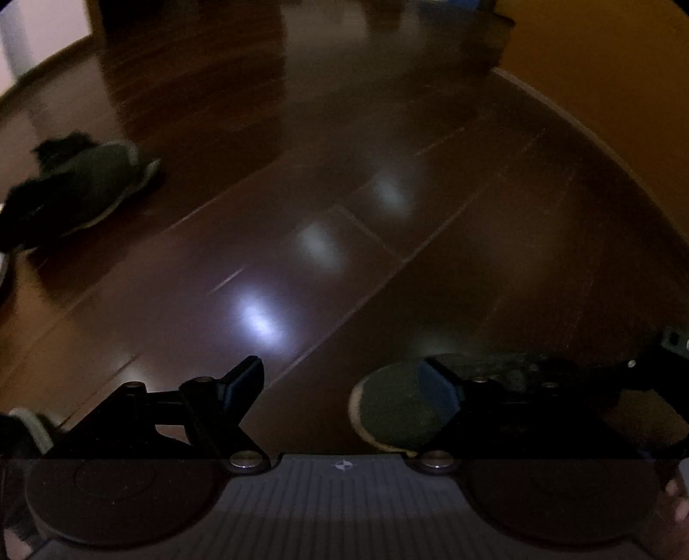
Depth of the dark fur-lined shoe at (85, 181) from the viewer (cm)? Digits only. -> 29.8
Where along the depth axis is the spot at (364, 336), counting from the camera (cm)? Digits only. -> 31.0
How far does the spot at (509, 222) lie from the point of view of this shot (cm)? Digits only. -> 41.2
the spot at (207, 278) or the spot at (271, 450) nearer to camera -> spot at (271, 450)
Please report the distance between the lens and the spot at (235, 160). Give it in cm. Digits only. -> 42.0
